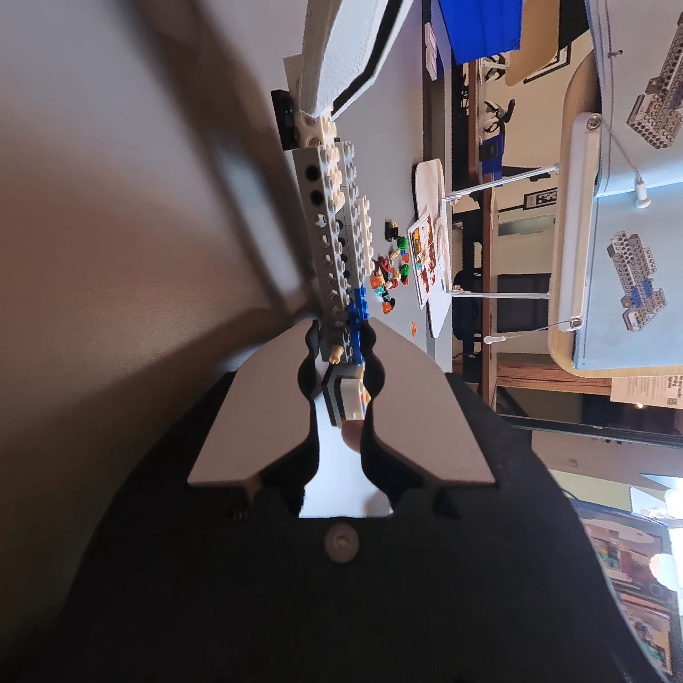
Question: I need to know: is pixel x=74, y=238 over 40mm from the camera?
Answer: Yes.

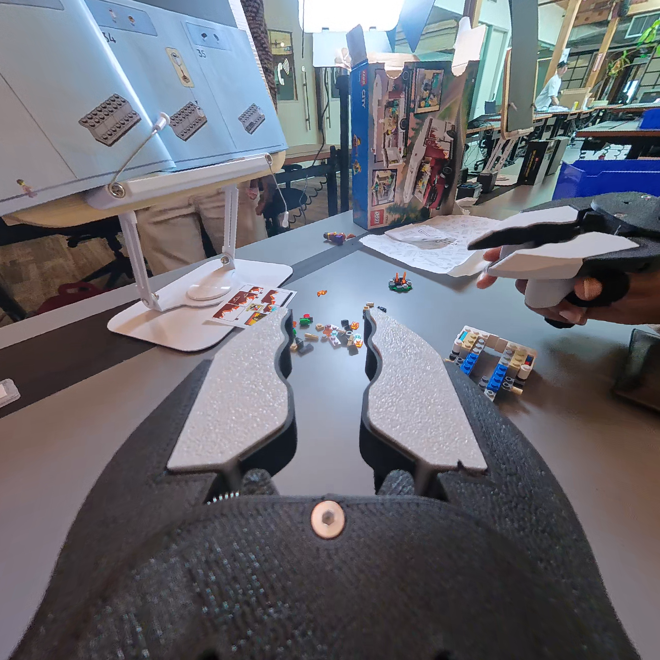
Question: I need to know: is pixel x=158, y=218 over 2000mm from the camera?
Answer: No.

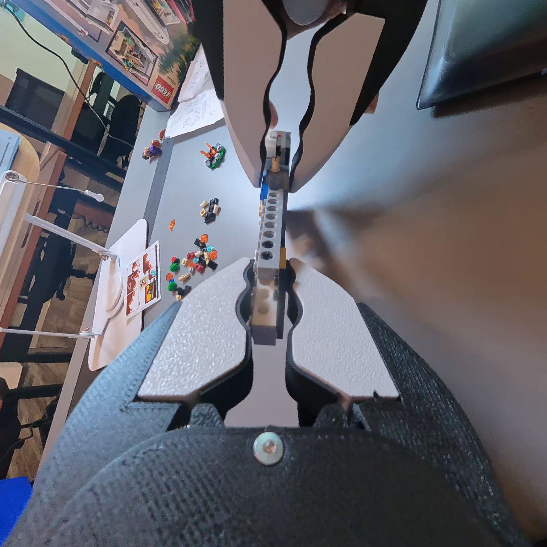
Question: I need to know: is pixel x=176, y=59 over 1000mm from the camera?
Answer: No.

